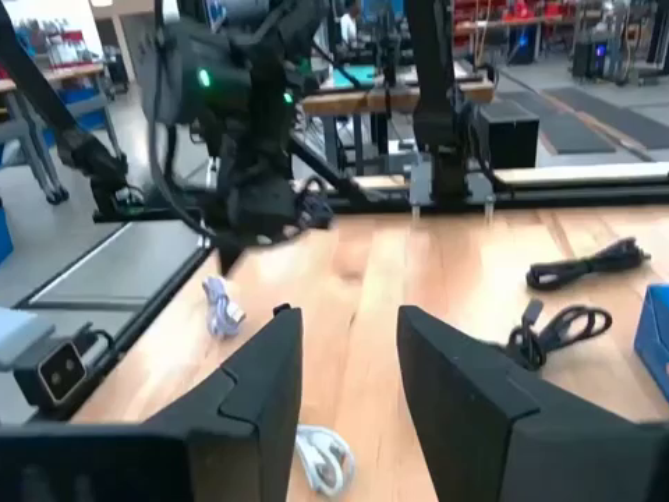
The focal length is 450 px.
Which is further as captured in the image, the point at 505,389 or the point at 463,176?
the point at 463,176

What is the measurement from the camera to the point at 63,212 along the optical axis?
11.653ft

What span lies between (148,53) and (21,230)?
3685 millimetres

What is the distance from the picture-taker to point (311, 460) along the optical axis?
0.30 metres

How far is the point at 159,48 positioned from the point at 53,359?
0.913 ft

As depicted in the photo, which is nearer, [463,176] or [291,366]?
[291,366]

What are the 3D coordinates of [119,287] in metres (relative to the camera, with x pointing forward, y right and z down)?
(2.353, -1.151, 0.197)

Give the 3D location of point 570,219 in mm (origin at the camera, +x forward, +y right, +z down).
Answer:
(644, 331, -44)

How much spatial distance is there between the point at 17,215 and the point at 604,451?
4440mm

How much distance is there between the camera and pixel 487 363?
76 mm

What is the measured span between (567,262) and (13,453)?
54.7 cm

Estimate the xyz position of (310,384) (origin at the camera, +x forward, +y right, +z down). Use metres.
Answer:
(0.400, -0.022, 0.118)

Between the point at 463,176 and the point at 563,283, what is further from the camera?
the point at 463,176

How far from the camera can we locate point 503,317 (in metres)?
0.46

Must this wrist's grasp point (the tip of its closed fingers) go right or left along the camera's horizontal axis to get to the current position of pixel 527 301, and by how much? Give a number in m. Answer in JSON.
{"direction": "right", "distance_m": 0.197}

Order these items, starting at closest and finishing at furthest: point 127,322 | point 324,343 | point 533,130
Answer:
point 324,343 → point 127,322 → point 533,130

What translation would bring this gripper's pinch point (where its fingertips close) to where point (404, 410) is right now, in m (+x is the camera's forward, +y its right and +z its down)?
(0.254, 0.050, 0.110)

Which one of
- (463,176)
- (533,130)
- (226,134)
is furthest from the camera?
(533,130)

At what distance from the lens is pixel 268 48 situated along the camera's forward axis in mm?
338

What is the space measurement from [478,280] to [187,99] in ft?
1.22

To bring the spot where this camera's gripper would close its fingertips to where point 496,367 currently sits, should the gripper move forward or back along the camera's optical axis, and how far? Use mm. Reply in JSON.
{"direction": "back", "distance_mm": 35}

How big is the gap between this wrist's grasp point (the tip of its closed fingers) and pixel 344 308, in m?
0.40

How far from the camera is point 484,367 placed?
7.5 centimetres

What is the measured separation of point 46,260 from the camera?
9.040ft

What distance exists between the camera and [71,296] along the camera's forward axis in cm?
231.9

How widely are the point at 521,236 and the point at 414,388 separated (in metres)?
0.57

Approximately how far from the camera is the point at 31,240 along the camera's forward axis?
120.78 inches
